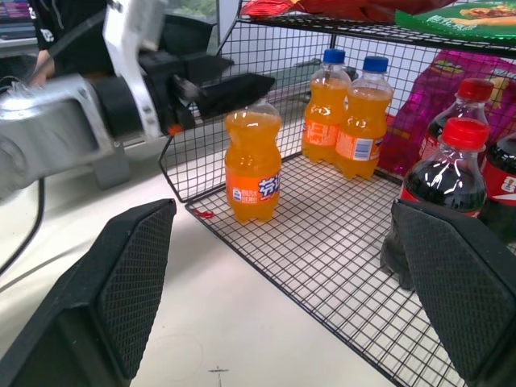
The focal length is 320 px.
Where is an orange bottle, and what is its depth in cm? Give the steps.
Pixel: (253, 157)
Edge pixels: (225, 160), (280, 160)
Size in the image = 280 - 225 = 55 px
Physical size: about 5.7 cm
Depth = focal length * physical size / size in the image = 320 * 5.7 / 55 = 33.2 cm
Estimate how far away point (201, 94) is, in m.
0.22
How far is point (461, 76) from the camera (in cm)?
40.1
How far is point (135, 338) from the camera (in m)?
0.07
